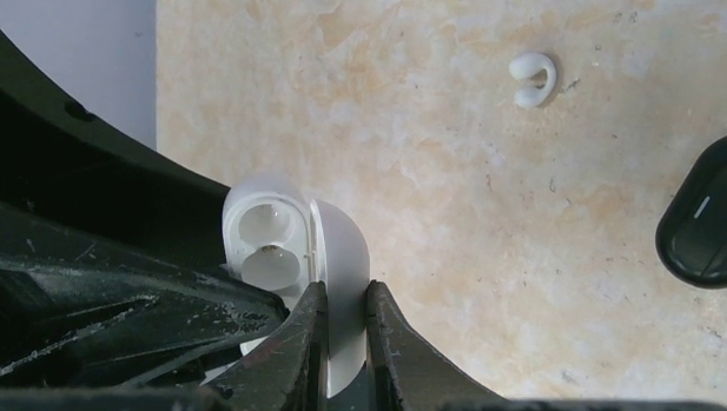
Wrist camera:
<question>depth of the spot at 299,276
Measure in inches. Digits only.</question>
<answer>6.0</answer>
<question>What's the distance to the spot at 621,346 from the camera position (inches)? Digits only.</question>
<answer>10.0</answer>
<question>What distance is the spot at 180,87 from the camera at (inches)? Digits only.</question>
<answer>22.8</answer>
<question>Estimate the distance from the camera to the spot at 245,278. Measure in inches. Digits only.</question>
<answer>5.9</answer>
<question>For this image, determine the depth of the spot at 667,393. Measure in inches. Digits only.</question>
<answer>9.5</answer>
